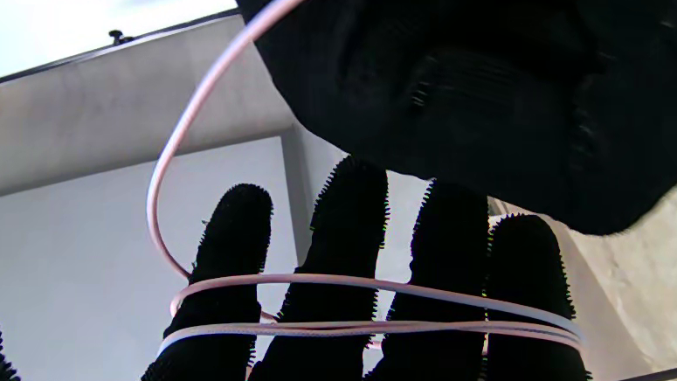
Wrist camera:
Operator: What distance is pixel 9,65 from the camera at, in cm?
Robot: Its depth is about 165.0 centimeters.
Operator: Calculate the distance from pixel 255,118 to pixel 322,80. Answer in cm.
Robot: 74.9 centimeters
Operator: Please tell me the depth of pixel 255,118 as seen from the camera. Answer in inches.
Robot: Approximately 32.3 inches.
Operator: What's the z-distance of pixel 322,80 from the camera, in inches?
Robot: Its depth is about 3.7 inches.
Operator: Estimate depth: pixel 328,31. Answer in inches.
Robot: Depth: 3.5 inches.
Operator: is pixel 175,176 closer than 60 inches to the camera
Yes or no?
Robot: Yes.
